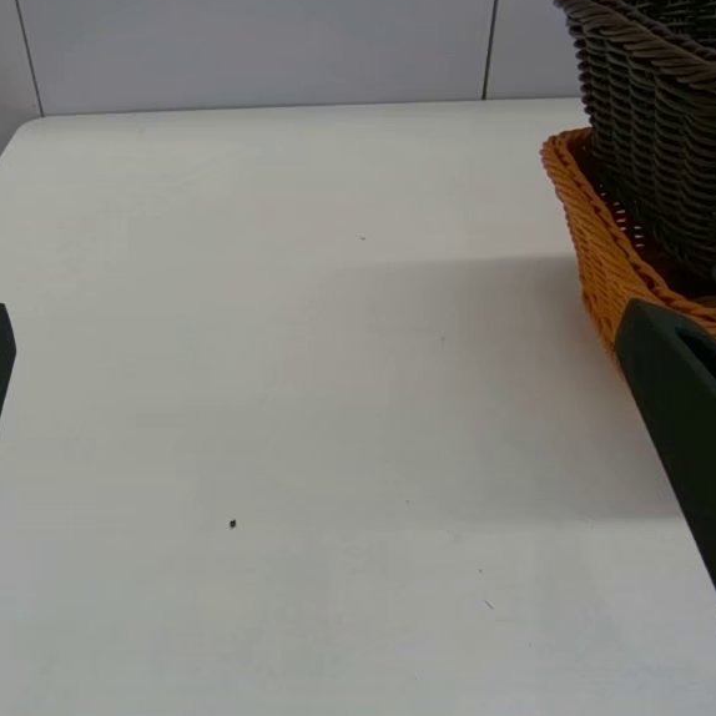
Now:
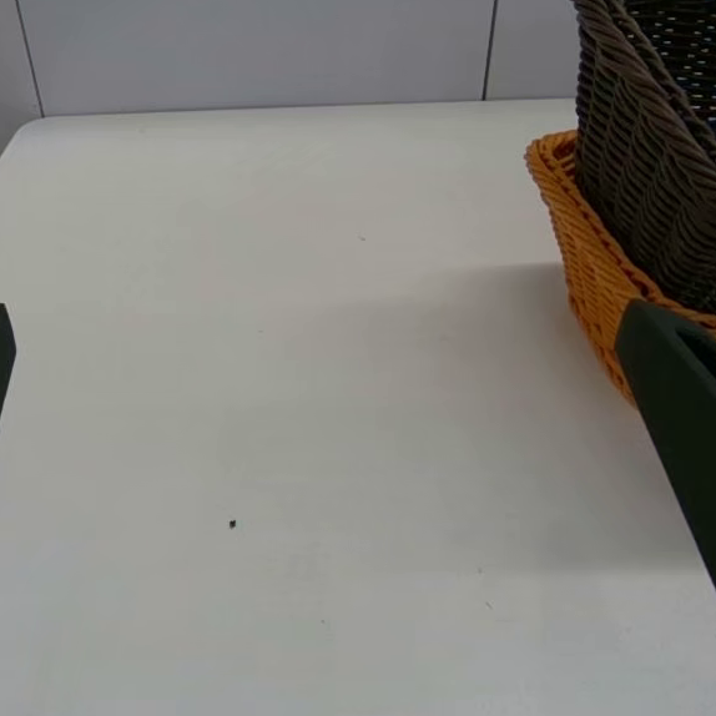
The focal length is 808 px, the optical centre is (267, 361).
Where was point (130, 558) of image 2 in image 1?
[130, 557]
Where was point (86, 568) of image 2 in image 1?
[86, 567]
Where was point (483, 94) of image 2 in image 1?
[483, 93]
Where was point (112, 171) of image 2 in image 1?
[113, 169]
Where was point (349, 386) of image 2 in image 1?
[351, 384]
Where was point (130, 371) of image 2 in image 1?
[130, 369]
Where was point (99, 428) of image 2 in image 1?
[99, 426]
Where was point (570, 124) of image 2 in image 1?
[583, 121]
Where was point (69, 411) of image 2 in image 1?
[68, 409]
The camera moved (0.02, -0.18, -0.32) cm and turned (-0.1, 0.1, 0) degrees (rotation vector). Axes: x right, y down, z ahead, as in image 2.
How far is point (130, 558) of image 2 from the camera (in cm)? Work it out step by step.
Same point in image 1: (130, 557)
Lens distortion: small
With the camera's turn undone = (130, 557) rotated by (0.1, -0.1, 0) degrees = (129, 556)
Parallax in y = 556 - 558 = -2 px, too small to triangulate
Estimated depth ≈ 35.3 cm
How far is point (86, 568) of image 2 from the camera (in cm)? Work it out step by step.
Same point in image 1: (86, 567)
Lens distortion: small
With the camera's turn undone = (86, 567) rotated by (0.1, -0.1, 0) degrees = (85, 566)
Parallax in y = 566 - 568 = -2 px, too small to triangulate
Estimated depth ≈ 34.9 cm
